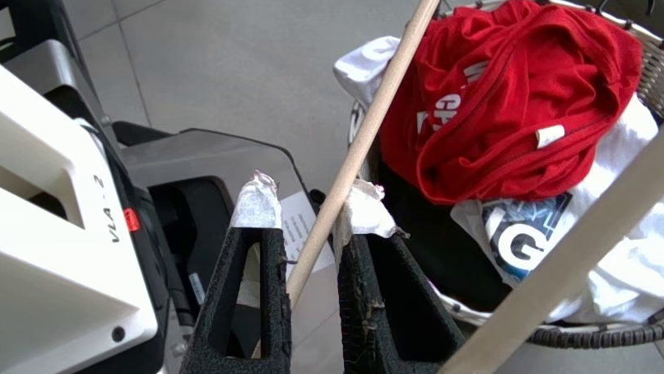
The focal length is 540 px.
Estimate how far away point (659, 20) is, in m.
0.85
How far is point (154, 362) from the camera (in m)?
0.41
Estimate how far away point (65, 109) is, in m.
0.50
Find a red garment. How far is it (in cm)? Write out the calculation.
Location: (559, 78)
Endpoints: (463, 199), (557, 6)
Apparent size = sqrt((557 - 463)^2 + (199 - 6)^2) = 215 px
Actual size: about 19.4 cm
Distance from the camera = focal length * actual size / apparent size = 540 * 19.4 / 215 = 48.7 cm
